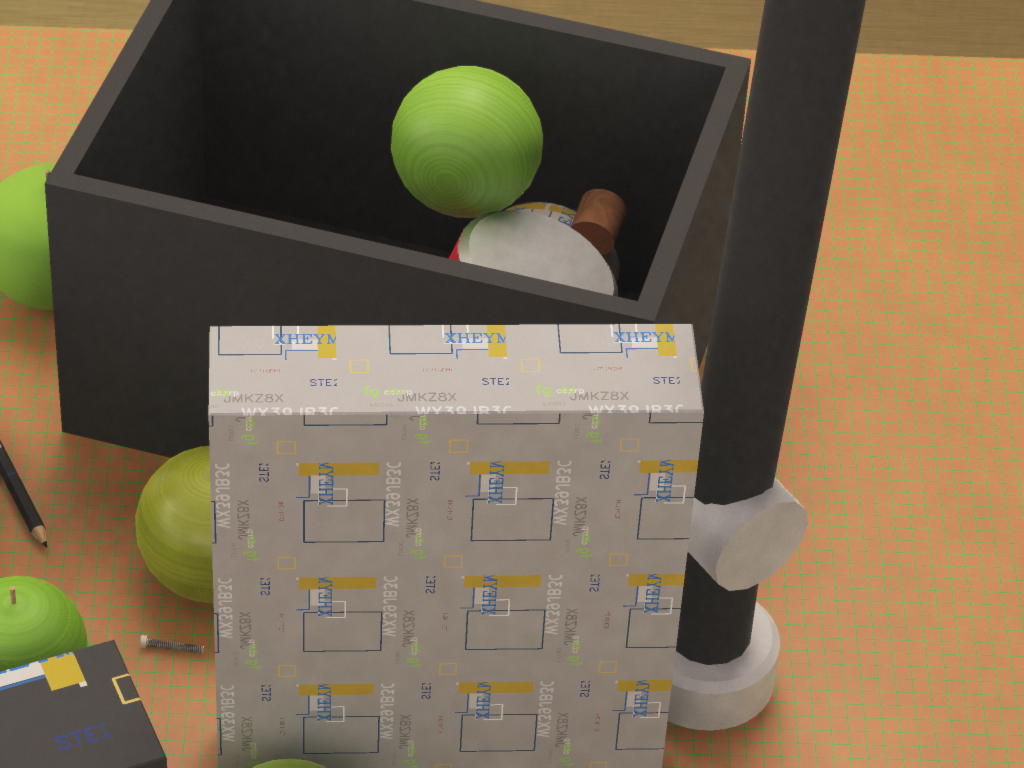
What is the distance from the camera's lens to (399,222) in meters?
1.855

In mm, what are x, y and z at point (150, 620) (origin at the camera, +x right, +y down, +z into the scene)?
(-176, 115, 1668)

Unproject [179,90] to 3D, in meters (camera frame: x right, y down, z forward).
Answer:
(-0.173, -0.153, 1.786)

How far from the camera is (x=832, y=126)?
1.397 metres

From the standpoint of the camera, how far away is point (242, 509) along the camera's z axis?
144.1 cm

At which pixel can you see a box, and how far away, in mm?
(449, 542), 1462 mm

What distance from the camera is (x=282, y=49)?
5.882 feet

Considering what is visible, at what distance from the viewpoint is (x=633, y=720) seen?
1553 mm

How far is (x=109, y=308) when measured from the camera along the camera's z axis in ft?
5.520

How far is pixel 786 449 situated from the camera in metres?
1.769

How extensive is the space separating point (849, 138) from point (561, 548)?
54.8 centimetres

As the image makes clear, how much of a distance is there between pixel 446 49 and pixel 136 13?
1.316 metres

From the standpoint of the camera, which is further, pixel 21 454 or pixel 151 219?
pixel 21 454

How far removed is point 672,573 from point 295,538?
0.164 meters

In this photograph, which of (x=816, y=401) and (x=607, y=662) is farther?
(x=816, y=401)

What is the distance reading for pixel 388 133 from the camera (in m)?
1.812

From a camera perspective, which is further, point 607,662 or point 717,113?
point 717,113

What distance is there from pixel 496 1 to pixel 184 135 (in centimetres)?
128.1
